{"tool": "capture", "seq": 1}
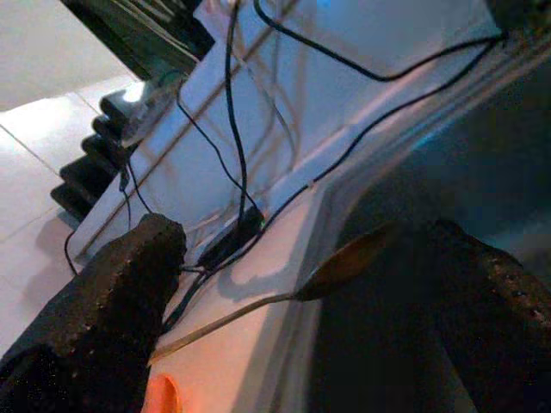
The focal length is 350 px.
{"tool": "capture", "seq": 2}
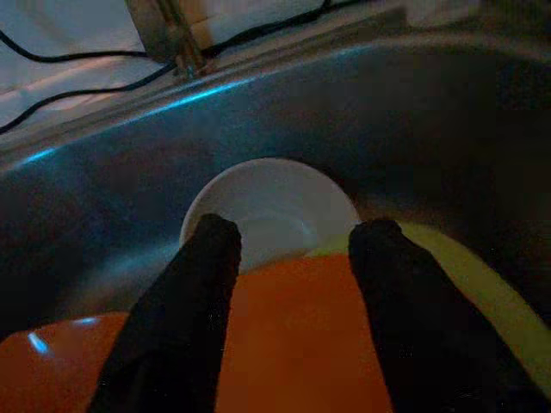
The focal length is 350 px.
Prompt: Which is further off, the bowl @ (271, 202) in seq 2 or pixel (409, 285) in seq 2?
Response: The bowl @ (271, 202) in seq 2 sits farther back.

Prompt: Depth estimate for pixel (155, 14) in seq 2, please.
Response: 11.3 inches.

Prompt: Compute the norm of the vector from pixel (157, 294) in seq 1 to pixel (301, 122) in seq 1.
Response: It comes to 17.2 inches.

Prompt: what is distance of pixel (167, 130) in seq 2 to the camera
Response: Close to 12.9 inches.

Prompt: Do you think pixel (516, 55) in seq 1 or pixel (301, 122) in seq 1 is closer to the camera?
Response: That would be pixel (516, 55) in seq 1.

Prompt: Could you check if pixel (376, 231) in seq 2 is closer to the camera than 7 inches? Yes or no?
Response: yes

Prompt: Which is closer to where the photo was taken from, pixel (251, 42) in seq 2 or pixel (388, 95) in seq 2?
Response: Pixel (388, 95) in seq 2 is nearer the lens.

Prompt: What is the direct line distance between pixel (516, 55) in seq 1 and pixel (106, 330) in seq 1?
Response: About 15.9 inches, straight-line.

